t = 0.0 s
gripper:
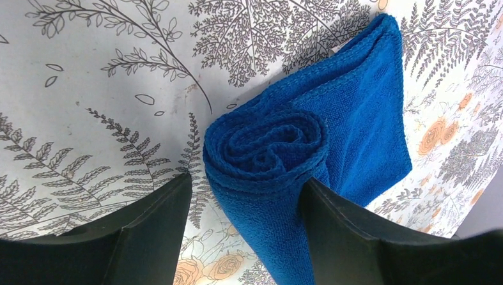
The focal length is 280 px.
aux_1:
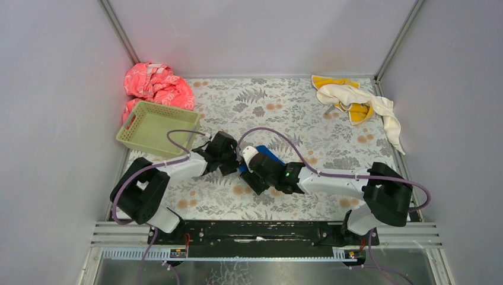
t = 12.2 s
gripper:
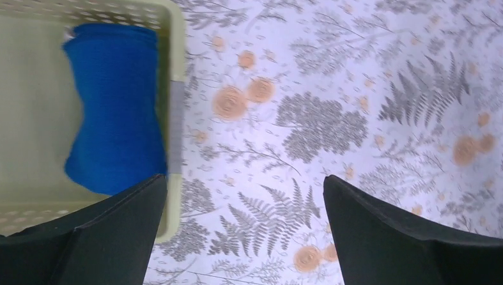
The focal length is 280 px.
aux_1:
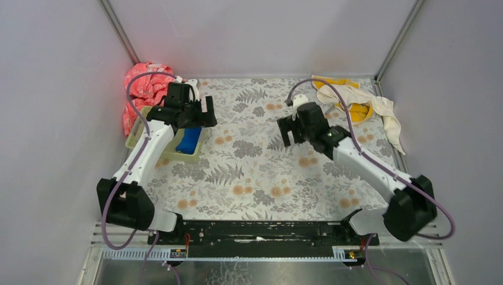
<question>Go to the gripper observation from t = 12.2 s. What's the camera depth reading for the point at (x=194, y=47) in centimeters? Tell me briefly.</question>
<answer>I'd estimate 30.6 centimeters.</answer>
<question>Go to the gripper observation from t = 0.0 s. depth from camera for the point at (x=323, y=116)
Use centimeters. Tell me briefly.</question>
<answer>Close to 16.5 centimeters.</answer>
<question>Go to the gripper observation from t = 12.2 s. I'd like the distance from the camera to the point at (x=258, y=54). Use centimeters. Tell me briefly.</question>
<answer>Its depth is about 32.4 centimeters.</answer>
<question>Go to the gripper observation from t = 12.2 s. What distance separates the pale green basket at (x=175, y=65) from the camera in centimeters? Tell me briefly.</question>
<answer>Close to 22.6 centimeters.</answer>
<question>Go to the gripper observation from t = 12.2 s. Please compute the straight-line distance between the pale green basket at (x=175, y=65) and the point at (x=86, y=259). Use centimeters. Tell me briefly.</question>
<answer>approx 17.9 centimeters</answer>
